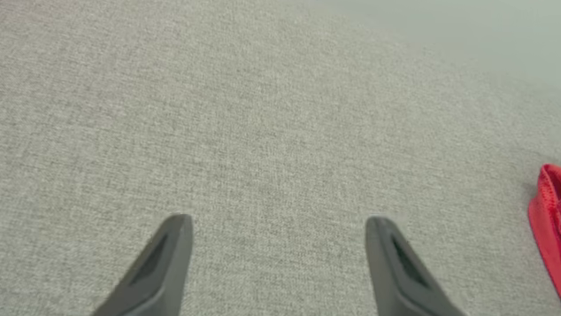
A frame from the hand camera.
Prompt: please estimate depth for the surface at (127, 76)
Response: 8.8in from the camera.

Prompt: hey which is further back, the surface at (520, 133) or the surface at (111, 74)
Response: That would be the surface at (520, 133).

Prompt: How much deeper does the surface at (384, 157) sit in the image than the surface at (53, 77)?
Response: I'd say 1.6in.

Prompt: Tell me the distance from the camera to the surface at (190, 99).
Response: Maybe 8.9in.

